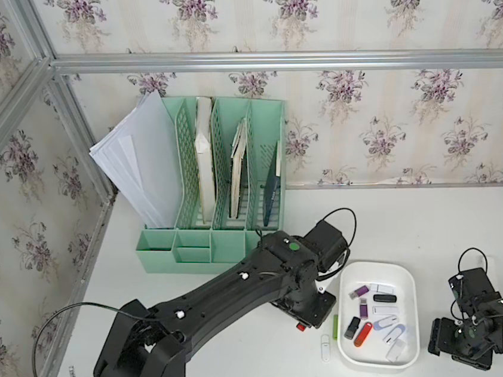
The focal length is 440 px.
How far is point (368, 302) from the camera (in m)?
1.00
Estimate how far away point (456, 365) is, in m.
0.82
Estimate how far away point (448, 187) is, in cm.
126.1
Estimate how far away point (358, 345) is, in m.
0.93
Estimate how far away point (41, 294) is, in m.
0.96
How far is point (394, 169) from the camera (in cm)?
123.9
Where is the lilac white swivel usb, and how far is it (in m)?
(379, 324), 0.956 m
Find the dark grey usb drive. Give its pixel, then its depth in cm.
(353, 323), 95.5 cm
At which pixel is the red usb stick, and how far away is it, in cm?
(359, 339), 93.6 cm
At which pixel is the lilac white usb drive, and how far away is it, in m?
(390, 338), 0.931 m
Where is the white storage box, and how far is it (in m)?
(378, 319), 0.963 m
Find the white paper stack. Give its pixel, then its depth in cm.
(140, 155), 96.6 cm
